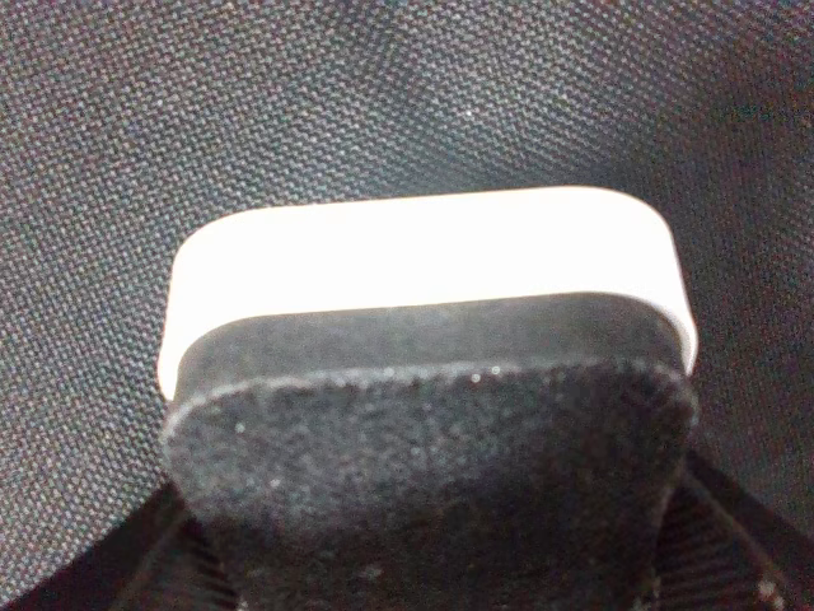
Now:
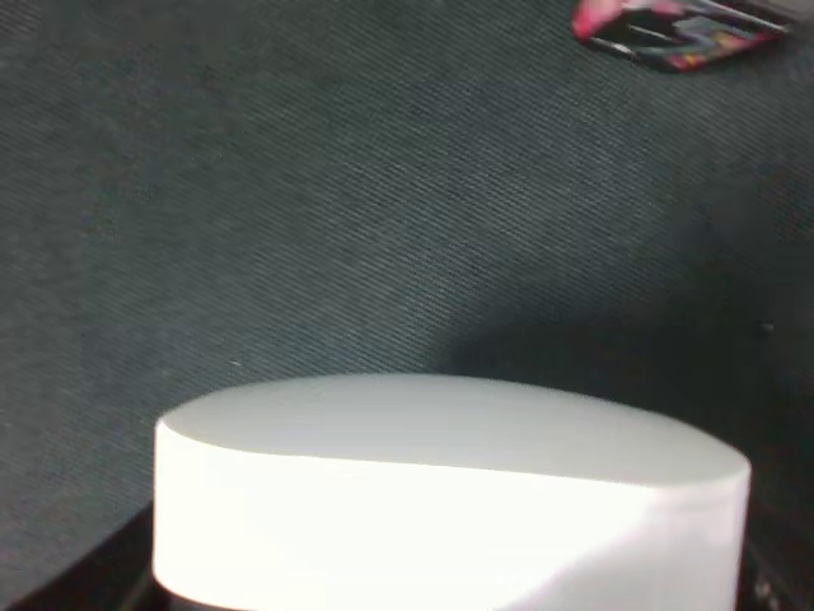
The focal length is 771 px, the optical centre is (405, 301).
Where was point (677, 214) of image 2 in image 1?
out of view
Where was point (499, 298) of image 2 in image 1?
out of view
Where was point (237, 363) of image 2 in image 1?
out of view
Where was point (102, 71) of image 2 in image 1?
out of view
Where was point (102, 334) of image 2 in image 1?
out of view
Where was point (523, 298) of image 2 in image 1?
out of view
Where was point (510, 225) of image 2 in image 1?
out of view
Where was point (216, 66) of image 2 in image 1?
out of view
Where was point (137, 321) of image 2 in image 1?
out of view
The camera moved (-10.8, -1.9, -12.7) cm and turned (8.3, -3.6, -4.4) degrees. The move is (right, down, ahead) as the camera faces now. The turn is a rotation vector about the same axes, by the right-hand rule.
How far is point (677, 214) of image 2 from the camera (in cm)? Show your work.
Same point in image 1: out of view, so can't triangulate
Estimated depth ≈ 27.0 cm
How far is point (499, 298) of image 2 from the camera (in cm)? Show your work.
Same point in image 1: out of view, so can't triangulate
Estimated depth ≈ 27.3 cm
